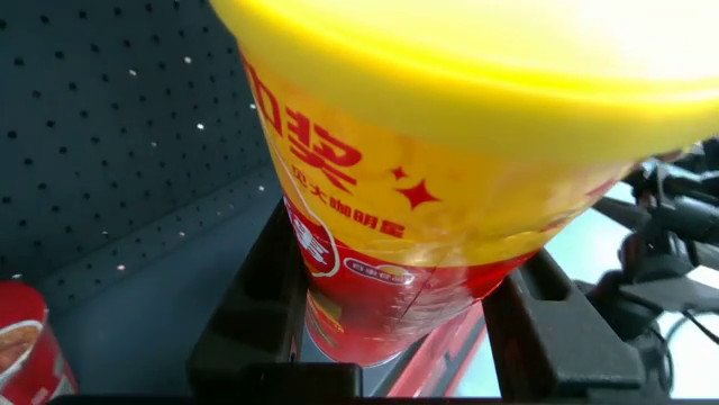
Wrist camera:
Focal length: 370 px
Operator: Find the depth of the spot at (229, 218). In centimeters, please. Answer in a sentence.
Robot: I'd say 48.0 cm.
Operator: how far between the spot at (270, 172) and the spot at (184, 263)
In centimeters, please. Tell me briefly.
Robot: Just about 17.0 cm.
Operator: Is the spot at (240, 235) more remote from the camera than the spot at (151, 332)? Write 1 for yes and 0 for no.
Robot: 1
